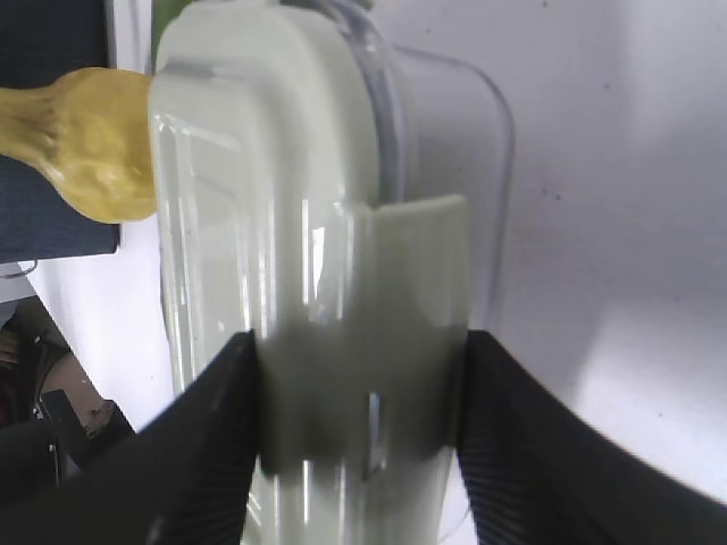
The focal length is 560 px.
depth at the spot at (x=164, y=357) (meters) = 0.370
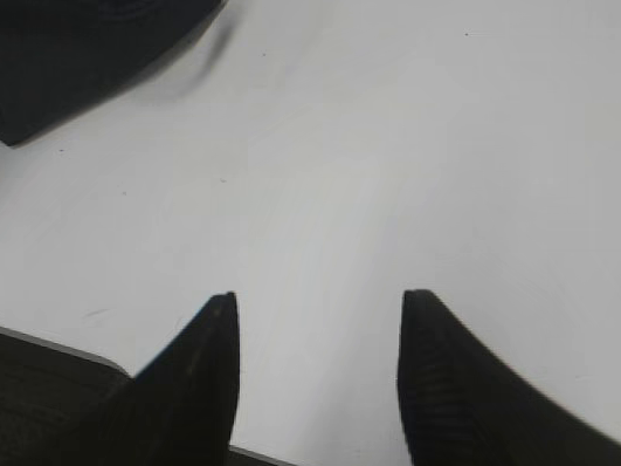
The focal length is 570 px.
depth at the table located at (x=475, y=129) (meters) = 0.431
